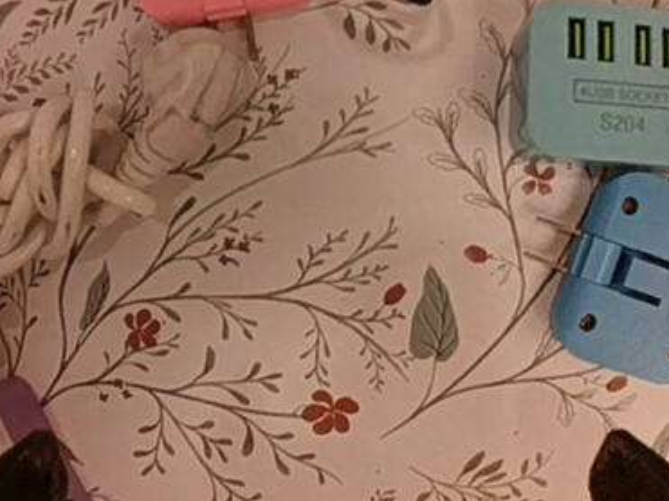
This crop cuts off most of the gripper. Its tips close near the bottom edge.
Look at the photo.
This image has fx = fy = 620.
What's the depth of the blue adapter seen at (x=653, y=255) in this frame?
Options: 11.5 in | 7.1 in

7.1 in

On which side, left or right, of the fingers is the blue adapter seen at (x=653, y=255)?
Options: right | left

right

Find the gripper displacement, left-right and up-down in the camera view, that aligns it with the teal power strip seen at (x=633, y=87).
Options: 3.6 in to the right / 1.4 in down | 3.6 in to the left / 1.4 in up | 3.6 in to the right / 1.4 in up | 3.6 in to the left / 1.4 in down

3.6 in to the right / 1.4 in up

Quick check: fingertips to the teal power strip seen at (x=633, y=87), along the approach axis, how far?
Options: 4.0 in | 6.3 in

4.0 in

